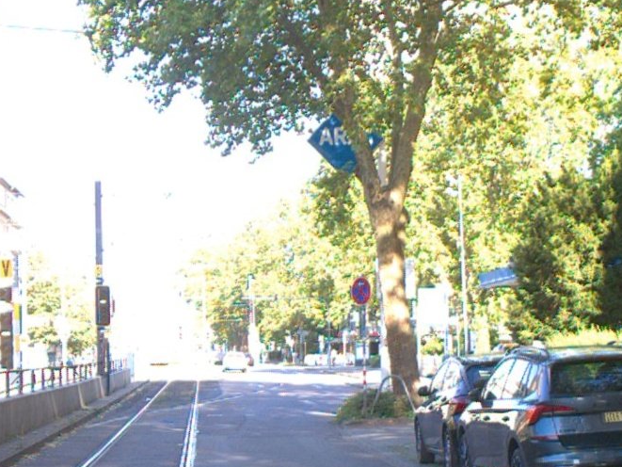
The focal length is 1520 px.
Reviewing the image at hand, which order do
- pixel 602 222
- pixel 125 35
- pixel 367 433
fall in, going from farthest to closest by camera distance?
1. pixel 602 222
2. pixel 125 35
3. pixel 367 433

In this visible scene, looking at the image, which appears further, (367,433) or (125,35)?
(125,35)

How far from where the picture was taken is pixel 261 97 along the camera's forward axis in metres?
41.8

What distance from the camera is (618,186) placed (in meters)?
45.1

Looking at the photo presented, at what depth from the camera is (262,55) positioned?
38039mm

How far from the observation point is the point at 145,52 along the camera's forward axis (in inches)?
1454

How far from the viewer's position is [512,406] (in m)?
14.8

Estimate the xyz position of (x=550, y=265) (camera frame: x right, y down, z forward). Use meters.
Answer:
(7.15, 0.91, 45.76)

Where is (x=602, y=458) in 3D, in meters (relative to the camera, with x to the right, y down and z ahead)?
(2.66, 1.97, 13.90)

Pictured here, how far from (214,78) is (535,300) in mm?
14561

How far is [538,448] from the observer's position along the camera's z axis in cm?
1405

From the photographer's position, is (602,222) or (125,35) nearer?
(125,35)

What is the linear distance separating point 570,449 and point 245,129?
22929 millimetres

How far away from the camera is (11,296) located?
29.2m

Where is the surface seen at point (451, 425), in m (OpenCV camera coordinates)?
(1.76, 2.29, 19.03)

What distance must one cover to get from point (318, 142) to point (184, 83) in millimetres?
6180

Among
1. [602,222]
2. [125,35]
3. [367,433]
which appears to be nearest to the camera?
[367,433]

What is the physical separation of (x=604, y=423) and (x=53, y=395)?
2039 centimetres

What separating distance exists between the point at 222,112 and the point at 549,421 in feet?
73.6

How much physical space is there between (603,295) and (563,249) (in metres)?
1.76

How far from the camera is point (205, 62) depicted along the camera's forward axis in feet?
114

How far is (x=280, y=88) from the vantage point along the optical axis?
35298 millimetres

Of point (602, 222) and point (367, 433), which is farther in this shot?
point (602, 222)
